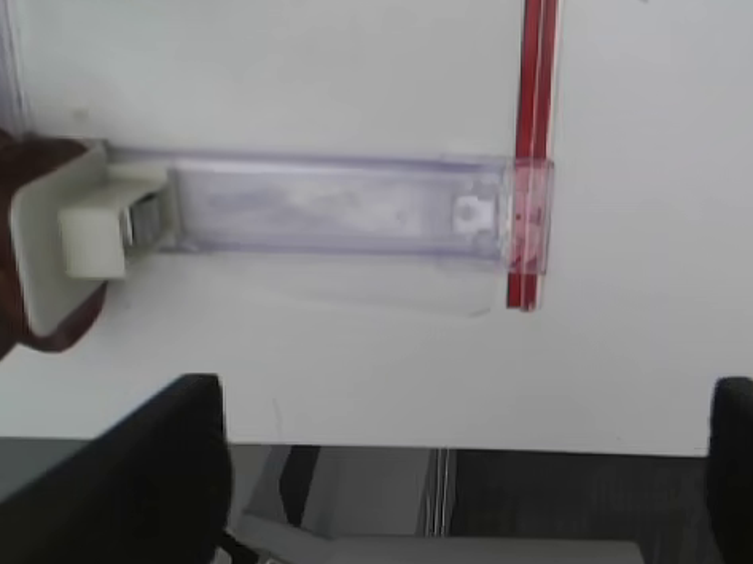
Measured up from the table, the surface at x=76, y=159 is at 3 cm.
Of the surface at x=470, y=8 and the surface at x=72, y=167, the surface at x=470, y=8 is lower.
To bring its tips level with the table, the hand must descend 14 cm.
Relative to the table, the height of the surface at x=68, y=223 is 5 cm.
